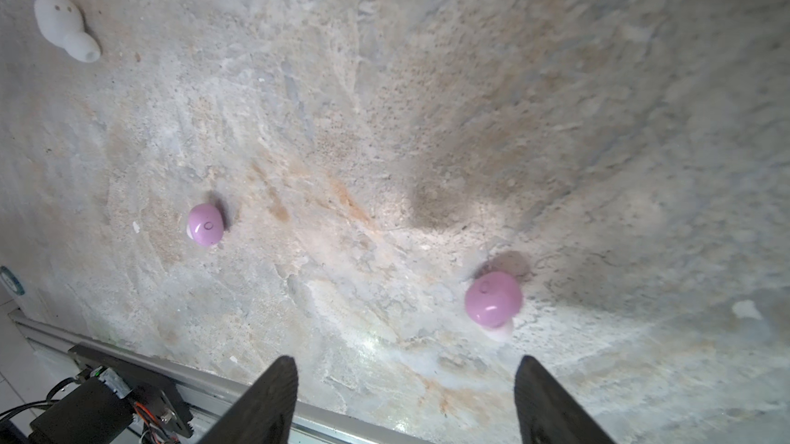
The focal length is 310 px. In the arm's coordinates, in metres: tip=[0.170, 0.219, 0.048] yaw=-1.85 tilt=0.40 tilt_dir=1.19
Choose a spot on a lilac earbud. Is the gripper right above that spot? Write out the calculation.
Lilac earbud: pixel (493, 298)
Where the gripper would land: (441, 286)
Gap right in the picture ≈ 0.021 m
Gap up in the picture ≈ 0.010 m (measured parallel to the ground, though from here the point appears below the landing spot)
Picture right, in the arm's axes = (cos(yaw), sin(yaw)) = (cos(-1.85), sin(-1.85)) = (-0.276, -0.961)
Picture up, in the arm's axes = (-sin(yaw), cos(yaw)) = (0.961, -0.276)
Move = gap right × picture right + gap up × picture up = 0.021 × (-0.276, -0.961) + 0.010 × (0.961, -0.276) = (0.004, -0.023) m
New position = tip + move = (0.170, 0.219) + (0.004, -0.023) = (0.174, 0.196) m
Length of the move = √(0.004² + (-0.023)²) = 0.023 m
Lined up (within 0.02 m)? 0.023 ≥ 0.02, so no
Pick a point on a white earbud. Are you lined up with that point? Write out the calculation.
White earbud: pixel (65, 27)
Where the gripper would land: (441, 286)
Gap right in the picture ≈ -0.181 m
Gap up in the picture ≈ 0.091 m
Picture right, in the arm's axes = (cos(yaw), sin(yaw)) = (cos(-1.85), sin(-1.85)) = (-0.276, -0.961)
Picture up, in the arm's axes = (-sin(yaw), cos(yaw)) = (0.961, -0.276)
Move = gap right × picture right + gap up × picture up = -0.181 × (-0.276, -0.961) + 0.091 × (0.961, -0.276) = (0.137, 0.149) m
New position = tip + move = (0.170, 0.219) + (0.137, 0.149) = (0.307, 0.368) m
Length of the move = √(0.137² + 0.149²) = 0.202 m
Lined up (within 0.02 m)? 0.202 ≥ 0.02, so no
